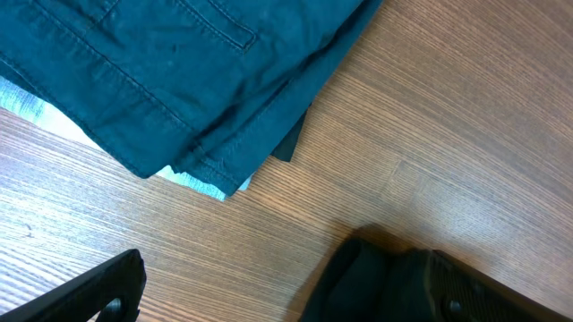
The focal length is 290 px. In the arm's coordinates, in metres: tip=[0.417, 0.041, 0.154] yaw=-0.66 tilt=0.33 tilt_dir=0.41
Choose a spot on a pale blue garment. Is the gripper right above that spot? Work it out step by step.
Pale blue garment: at (34, 110)
Where the gripper would land: (255, 169)
Gap right in the image ≈ -0.158 m
Gap up in the image ≈ 0.050 m
Image right, in the arm's axes = (cos(yaw), sin(yaw)) = (cos(-0.66), sin(-0.66)) = (0.790, -0.613)
Image up, in the arm's axes = (-sin(yaw), cos(yaw)) = (0.613, 0.790)
Move = gap right × image right + gap up × image up = -0.158 × (0.790, -0.613) + 0.050 × (0.613, 0.790) = (-0.094, 0.136) m
New position = tip + move = (0.417, 0.041) + (-0.094, 0.136) = (0.323, 0.177) m
Distance to move = √((-0.094)² + 0.136²) = 0.165 m
Lined up (within 0.02 m)? 0.165 ≥ 0.02, so no
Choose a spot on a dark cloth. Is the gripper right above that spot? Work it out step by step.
Dark cloth: at (185, 79)
Where the gripper would land: (255, 169)
Gap right in the image ≈ -0.043 m
Gap up in the image ≈ 0.067 m
Image right, in the arm's axes = (cos(yaw), sin(yaw)) = (cos(-0.66), sin(-0.66)) = (0.790, -0.613)
Image up, in the arm's axes = (-sin(yaw), cos(yaw)) = (0.613, 0.790)
Move = gap right × image right + gap up × image up = -0.043 × (0.790, -0.613) + 0.067 × (0.613, 0.790) = (0.007, 0.079) m
New position = tip + move = (0.417, 0.041) + (0.007, 0.079) = (0.424, 0.120) m
Distance to move = √(0.007² + 0.079²) = 0.079 m
Lined up (within 0.02 m)? 0.079 ≥ 0.02, so no
